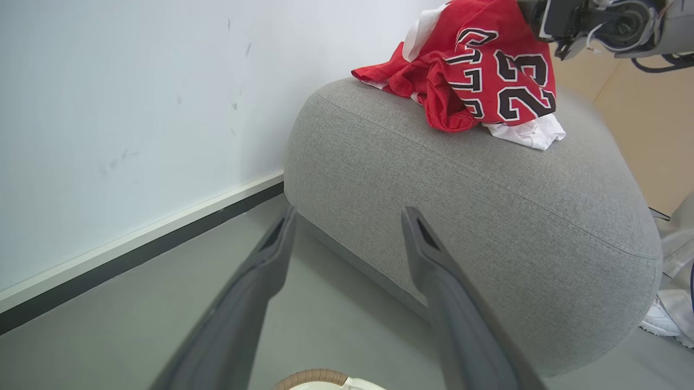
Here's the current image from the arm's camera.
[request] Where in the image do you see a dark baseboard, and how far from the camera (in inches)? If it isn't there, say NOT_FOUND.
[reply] [136, 258], 17.2 inches
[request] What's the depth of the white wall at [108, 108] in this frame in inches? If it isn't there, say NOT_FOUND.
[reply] 12.3
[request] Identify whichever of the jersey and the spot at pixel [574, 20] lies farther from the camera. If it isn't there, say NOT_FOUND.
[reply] jersey
